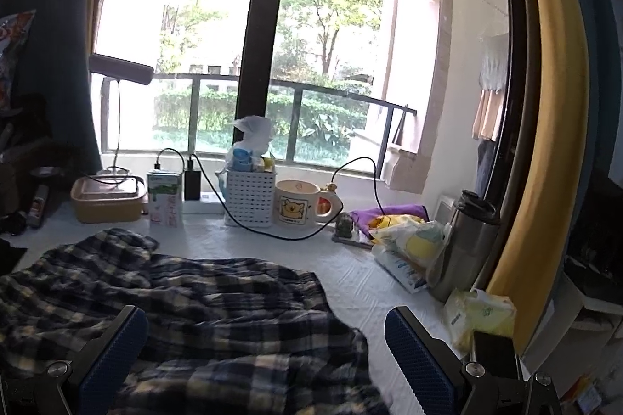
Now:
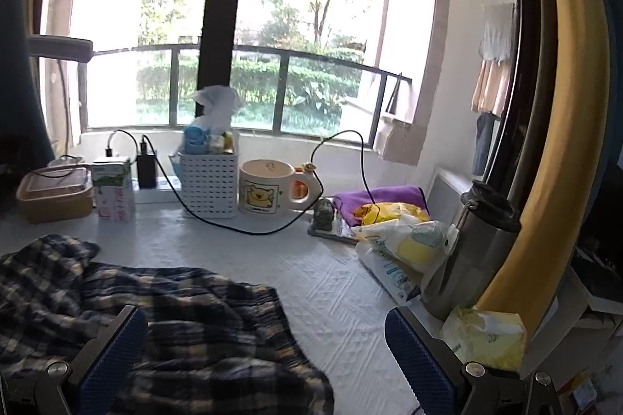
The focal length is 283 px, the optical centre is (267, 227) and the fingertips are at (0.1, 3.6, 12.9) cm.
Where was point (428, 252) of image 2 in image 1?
[430, 246]
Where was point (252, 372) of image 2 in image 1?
[310, 316]
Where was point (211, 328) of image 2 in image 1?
[269, 297]
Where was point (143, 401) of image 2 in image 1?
[221, 346]
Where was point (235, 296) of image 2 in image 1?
[284, 276]
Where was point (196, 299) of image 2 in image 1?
[255, 278]
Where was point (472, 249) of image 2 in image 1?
[464, 241]
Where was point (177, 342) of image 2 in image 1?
[242, 306]
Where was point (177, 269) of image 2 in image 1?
[232, 260]
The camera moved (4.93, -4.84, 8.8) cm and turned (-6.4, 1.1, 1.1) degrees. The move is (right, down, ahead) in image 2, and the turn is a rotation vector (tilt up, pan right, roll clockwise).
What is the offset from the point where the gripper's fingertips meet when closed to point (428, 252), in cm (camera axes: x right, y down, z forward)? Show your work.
Match in image 1: (430, 246)
Lens distortion: large, but it mostly cancels out here
With the camera's turn undone = (430, 246) rotated by (6.4, -1.1, -1.1) degrees = (423, 211)
Disparity in y = 211 - 252 = -41 px
Pixels from centre = 211 - 227 = -16 px
Depth = (focal length · move down - pixels from centre · move ahead) / disparity = (283 · (-4.84) - (-16) · 8.8) / (-41) = (-1369.72 - (-140.8)) / (-41) = -1228.92 / (-41) = 30.0 cm
Right of the camera ≈ 19.3 cm
Down from the camera ≈ 3.0 cm
Offset = (right, down, depth) - fingertips = (19.3, 3.0, 30.0) - (0.1, 3.6, 12.9) = (19.2, -0.6, 17.1) cm
Between the fingers? no
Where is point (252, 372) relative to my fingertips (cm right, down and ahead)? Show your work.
Match in image 1: (310, 316)
Lens distortion: too large to triangulate
Depth by eye ≈ 18.6 cm
Right of the camera ≈ -1.2 cm
Down from the camera ≈ 10.4 cm
Offset = (right, down, depth) - fingertips = (-1.2, 10.4, 18.6) - (0.1, 3.6, 12.9) = (-1.3, 6.8, 5.7) cm
Between the fingers? no
